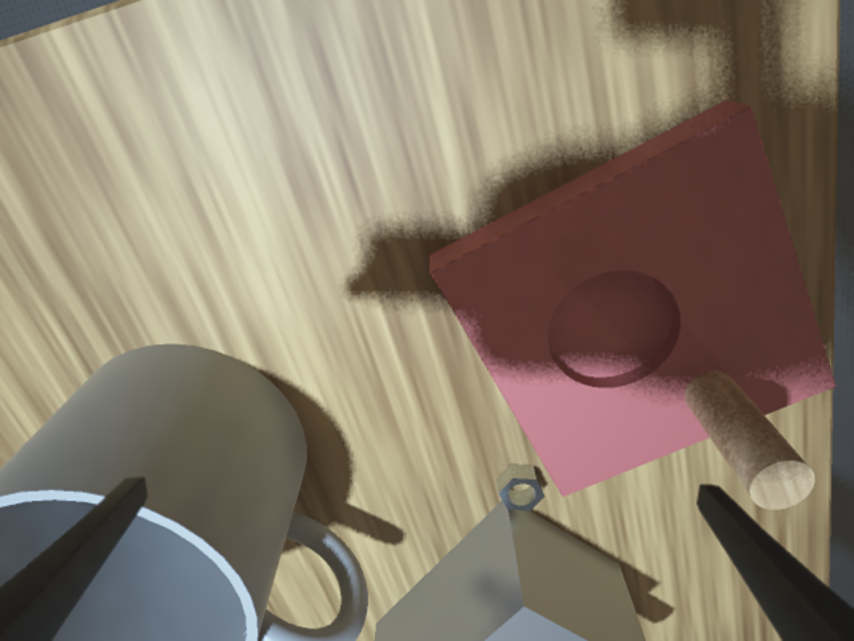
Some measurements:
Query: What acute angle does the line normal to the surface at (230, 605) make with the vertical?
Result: 90°
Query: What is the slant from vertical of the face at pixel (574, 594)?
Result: 0°
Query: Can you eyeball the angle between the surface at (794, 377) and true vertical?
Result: 90°
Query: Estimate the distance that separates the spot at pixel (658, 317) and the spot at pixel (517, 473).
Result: 8 cm
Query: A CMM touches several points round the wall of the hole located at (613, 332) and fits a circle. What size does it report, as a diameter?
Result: 4 cm
